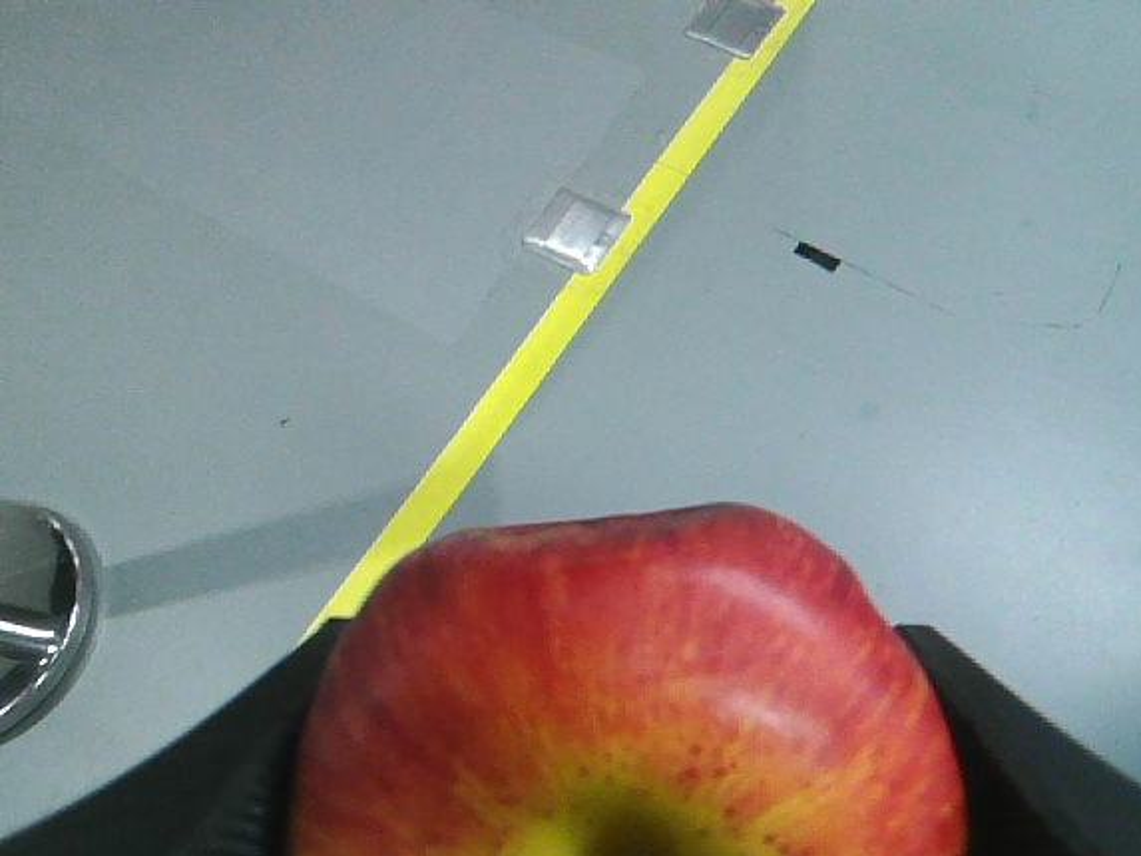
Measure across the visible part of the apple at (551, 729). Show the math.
Actual size ≈ 5.8 cm
Edges: (303, 729), (946, 729)
Apparent size = 946 − 303 = 643 px
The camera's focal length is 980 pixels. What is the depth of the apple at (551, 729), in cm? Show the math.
Distance from the camera = focal length × actual size / apparent size = 980 × 5.8 / 643 = 8.8 cm
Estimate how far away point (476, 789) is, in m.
0.08
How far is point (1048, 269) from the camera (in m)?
1.28
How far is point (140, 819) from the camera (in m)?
0.07
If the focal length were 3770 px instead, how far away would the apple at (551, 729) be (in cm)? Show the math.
Distance from the camera = focal length × actual size / apparent size = 3770 × 5.8 / 643 = 34.0 cm
